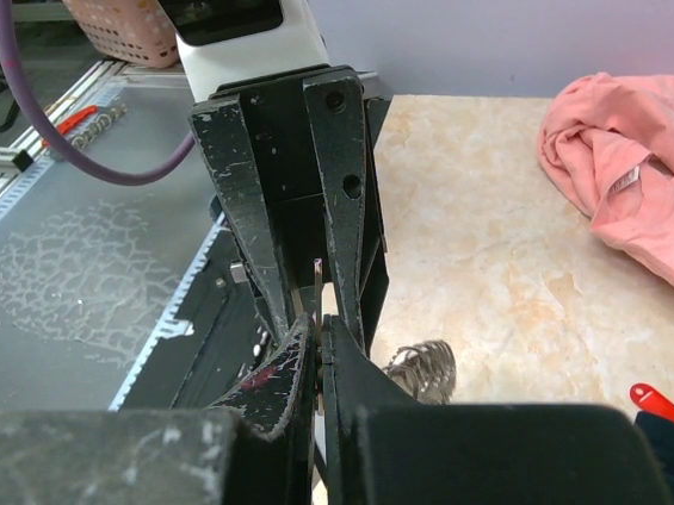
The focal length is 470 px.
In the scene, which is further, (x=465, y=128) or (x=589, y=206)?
(x=465, y=128)

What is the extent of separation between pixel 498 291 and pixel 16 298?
0.566 m

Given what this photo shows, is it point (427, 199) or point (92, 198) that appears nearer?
point (427, 199)

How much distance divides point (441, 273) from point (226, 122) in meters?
0.367

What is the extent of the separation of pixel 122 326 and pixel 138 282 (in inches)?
2.38

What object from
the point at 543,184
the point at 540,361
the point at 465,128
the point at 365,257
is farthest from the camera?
the point at 465,128

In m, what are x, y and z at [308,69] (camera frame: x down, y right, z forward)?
(-0.074, -0.012, 0.189)

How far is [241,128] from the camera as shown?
6.98 inches

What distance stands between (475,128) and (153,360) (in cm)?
50.2

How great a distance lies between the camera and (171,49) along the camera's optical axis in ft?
2.834

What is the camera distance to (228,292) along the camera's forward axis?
524 millimetres

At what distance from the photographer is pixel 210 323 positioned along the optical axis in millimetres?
501

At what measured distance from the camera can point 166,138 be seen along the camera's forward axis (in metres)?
0.736

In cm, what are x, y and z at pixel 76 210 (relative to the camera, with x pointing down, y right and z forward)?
(-6.0, -36.8, 65.6)

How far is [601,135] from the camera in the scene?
526mm

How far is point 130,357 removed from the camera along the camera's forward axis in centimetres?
48.9

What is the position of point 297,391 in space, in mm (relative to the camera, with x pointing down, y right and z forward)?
(26, -7, 86)

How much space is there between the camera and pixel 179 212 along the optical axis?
2.041ft

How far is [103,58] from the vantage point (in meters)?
0.957

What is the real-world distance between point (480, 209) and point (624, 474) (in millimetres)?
543

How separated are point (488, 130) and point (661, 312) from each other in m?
0.317

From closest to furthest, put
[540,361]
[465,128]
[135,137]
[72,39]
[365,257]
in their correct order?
[365,257] → [540,361] → [465,128] → [135,137] → [72,39]

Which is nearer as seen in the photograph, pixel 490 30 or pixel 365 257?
pixel 365 257
